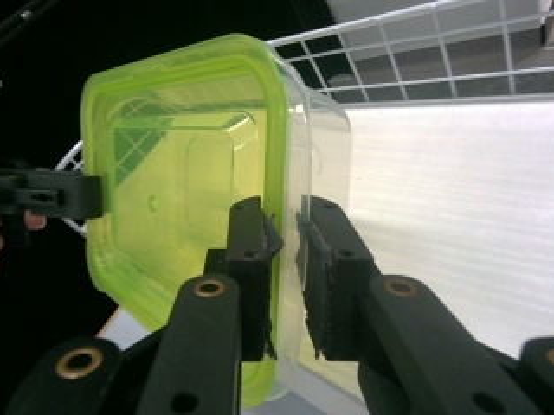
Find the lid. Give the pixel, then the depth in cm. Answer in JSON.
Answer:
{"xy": [180, 165], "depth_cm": 18.9}

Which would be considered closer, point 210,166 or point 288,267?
point 288,267

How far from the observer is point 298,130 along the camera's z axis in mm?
98

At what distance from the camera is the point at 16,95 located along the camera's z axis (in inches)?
39.27

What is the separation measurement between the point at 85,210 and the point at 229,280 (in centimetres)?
18.4

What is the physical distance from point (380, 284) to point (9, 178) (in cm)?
22.3

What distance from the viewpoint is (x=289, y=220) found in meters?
0.10

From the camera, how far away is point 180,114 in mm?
183

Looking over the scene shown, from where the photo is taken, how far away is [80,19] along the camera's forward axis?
1.05 m

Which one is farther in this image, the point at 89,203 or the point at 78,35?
the point at 78,35

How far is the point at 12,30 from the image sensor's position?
0.96 meters

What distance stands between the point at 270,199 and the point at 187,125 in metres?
0.10

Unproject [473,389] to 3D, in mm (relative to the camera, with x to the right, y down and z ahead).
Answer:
(24, 22, 47)

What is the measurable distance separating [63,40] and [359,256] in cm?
124.7

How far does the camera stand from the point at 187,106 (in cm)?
17.9

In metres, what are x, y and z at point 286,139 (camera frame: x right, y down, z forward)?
(0.002, -0.017, 0.096)

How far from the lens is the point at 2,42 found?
0.95 m

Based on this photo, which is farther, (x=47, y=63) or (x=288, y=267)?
(x=47, y=63)
